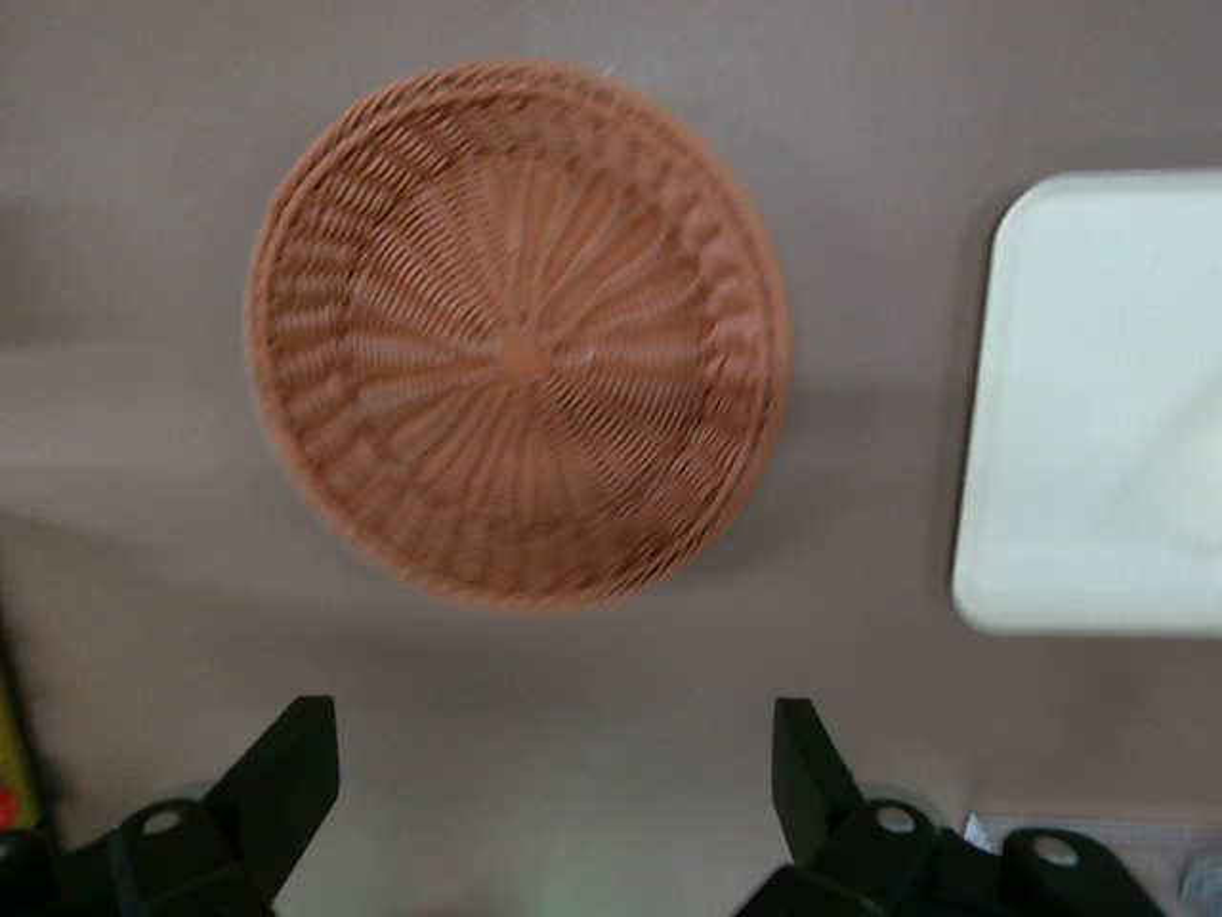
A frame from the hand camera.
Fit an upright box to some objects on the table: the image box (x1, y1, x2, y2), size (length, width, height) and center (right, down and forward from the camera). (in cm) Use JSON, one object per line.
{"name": "round brown wicker basket", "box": [248, 63, 790, 611], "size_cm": [28.2, 27.9, 6.0], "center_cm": [-5.1, -5.7, 42.0]}

